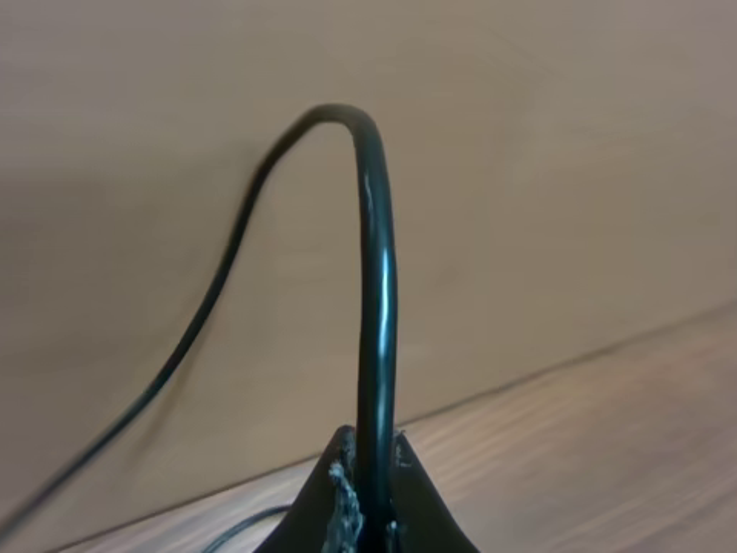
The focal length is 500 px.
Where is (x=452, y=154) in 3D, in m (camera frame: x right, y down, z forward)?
(0.038, -0.056, 0.227)

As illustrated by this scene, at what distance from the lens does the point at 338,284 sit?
0.263m

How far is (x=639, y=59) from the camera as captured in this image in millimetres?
235

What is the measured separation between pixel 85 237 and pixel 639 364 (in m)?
0.570

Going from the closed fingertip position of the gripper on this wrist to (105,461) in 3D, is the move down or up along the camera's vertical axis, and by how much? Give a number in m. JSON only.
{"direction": "down", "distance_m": 0.070}

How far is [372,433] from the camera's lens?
0.264 ft

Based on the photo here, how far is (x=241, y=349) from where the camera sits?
265 millimetres

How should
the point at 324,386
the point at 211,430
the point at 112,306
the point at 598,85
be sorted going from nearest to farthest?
the point at 112,306 → the point at 598,85 → the point at 211,430 → the point at 324,386

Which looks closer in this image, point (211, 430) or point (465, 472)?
point (211, 430)

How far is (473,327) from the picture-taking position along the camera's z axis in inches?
14.55

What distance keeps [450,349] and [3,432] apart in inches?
10.79

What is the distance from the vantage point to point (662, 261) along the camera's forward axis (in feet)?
1.466

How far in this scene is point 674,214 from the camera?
38.3 centimetres

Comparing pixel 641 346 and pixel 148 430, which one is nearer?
pixel 148 430

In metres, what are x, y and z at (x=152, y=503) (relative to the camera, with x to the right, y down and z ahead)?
(-0.146, 0.153, 0.338)

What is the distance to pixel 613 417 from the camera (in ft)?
1.632

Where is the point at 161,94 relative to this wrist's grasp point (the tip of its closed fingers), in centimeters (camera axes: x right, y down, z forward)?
(-6.4, -8.9, 5.7)

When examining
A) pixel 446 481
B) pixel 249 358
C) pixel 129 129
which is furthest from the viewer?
pixel 446 481

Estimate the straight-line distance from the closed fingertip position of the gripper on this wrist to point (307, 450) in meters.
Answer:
0.316

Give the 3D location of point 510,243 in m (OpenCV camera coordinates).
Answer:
(0.088, -0.020, 0.306)

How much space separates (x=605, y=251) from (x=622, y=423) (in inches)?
8.58

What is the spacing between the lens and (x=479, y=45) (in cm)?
19.0

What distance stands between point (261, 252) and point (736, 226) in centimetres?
47.5

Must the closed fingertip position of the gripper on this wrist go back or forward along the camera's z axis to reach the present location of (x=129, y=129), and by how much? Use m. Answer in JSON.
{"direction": "forward", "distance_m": 0.061}

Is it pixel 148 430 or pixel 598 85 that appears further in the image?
pixel 148 430

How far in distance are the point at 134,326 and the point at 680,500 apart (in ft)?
1.598

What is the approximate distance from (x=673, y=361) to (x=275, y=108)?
58.4 cm
